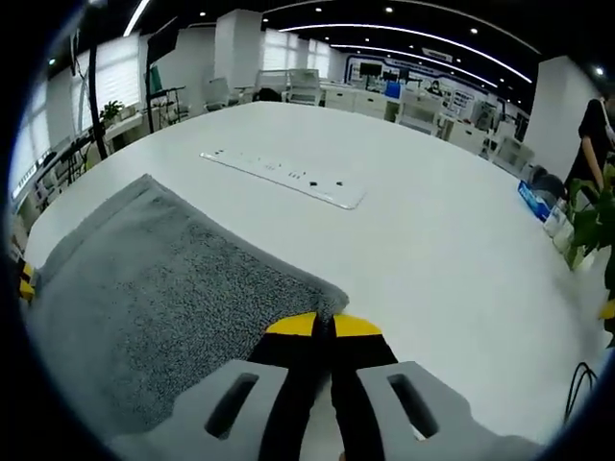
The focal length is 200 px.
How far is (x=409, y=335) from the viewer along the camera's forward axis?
118mm

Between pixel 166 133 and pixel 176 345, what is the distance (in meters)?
0.653

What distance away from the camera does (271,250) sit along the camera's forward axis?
0.169 meters

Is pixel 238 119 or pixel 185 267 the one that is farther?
pixel 238 119

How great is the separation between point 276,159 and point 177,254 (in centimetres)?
21.5

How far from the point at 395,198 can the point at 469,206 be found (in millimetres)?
145

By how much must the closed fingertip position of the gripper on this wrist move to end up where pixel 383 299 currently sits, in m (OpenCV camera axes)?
(0.038, 0.002, 0.013)

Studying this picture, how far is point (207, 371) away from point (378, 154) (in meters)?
0.405

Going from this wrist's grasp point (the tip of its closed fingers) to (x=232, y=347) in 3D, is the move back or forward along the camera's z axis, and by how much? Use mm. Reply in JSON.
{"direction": "back", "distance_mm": 31}

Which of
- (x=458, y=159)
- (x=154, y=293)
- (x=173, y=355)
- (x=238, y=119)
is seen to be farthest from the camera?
(x=238, y=119)

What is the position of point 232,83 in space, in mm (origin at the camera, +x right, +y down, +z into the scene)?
(-1700, -2774, 3042)

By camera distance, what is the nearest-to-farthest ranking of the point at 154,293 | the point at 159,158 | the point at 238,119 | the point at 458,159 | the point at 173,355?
1. the point at 173,355
2. the point at 154,293
3. the point at 159,158
4. the point at 458,159
5. the point at 238,119

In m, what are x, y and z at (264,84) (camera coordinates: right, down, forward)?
(-0.725, -1.881, 2.226)

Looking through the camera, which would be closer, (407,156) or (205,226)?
(205,226)

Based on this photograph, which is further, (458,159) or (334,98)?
(334,98)

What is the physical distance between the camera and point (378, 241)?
0.187 meters

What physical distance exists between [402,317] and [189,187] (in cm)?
28.3

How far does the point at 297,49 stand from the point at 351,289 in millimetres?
6383

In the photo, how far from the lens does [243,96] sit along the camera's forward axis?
8.977 feet

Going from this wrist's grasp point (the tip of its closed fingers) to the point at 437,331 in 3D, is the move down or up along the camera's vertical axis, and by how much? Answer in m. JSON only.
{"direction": "down", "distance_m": 0.027}

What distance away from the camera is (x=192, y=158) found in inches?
12.04

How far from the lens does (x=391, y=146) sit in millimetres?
421

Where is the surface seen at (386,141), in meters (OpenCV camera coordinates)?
(0.166, -0.198, 0.445)

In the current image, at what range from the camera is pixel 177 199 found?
203mm

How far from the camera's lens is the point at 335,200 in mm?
233

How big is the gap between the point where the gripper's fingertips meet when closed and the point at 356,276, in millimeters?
37

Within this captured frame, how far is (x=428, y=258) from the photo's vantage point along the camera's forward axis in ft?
0.573
